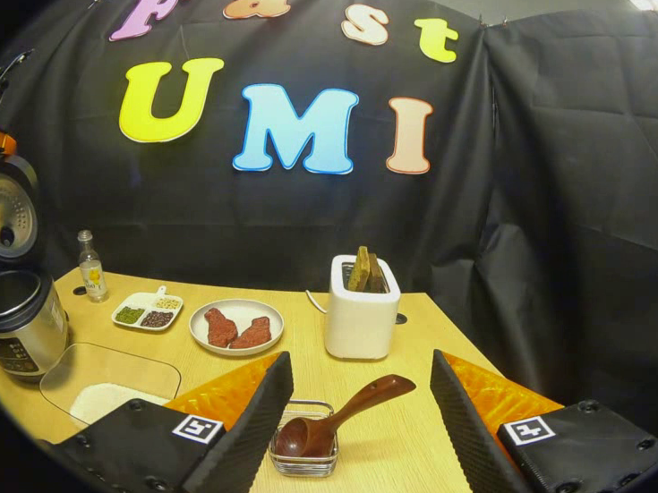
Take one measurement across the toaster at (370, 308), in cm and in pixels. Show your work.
Actual size ≈ 11.8 cm
Edges: (328, 305), (397, 311)
Apparent size = √((397 − 328)² + (311 − 305)²) = 69 px
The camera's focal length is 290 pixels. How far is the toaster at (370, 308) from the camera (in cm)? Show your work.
Depth = focal length × actual size / apparent size = 290 × 11.8 / 69 = 49.6 cm
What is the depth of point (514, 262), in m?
0.82
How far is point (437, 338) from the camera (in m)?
0.59
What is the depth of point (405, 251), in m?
1.01
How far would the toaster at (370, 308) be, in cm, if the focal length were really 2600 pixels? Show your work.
Depth = focal length × actual size / apparent size = 2600 × 11.8 / 69 = 444.6 cm
